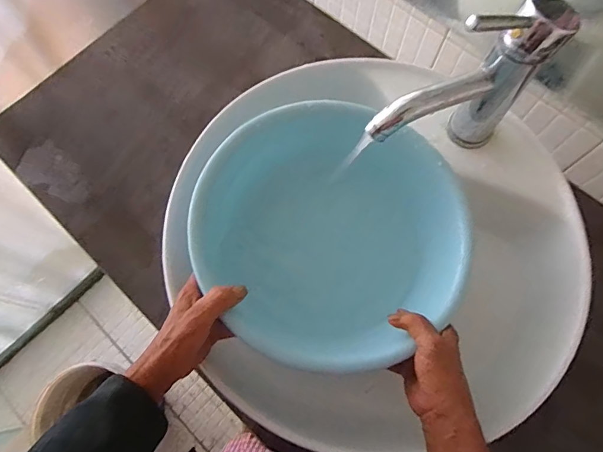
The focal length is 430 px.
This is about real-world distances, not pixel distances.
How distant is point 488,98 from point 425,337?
0.839 ft

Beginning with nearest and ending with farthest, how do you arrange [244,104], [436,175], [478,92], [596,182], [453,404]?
[453,404] → [478,92] → [436,175] → [244,104] → [596,182]

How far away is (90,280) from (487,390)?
4.027 ft

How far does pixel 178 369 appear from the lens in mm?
380

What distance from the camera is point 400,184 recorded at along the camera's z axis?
1.573 feet

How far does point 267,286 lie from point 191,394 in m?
0.95

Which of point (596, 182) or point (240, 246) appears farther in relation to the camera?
point (596, 182)

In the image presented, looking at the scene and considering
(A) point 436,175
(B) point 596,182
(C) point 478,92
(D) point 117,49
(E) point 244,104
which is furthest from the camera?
(D) point 117,49

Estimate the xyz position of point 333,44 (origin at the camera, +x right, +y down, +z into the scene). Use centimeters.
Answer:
(5.4, -31.5, 74.0)

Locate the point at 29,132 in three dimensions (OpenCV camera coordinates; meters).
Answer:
(-0.447, -0.154, 0.681)

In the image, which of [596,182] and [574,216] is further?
[596,182]

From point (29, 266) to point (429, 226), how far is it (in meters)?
1.01

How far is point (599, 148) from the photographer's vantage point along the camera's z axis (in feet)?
1.92

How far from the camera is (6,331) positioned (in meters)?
1.20

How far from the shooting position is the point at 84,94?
70.0 cm

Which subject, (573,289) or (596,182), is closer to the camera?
(573,289)

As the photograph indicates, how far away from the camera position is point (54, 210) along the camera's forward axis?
654mm

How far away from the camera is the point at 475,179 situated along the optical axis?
51.3cm

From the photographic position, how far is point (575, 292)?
45.1 cm

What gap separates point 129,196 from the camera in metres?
0.65

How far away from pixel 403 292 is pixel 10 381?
1.38m

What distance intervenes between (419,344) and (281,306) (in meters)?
0.16

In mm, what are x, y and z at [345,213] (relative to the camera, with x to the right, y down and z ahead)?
(50, -14, 496)
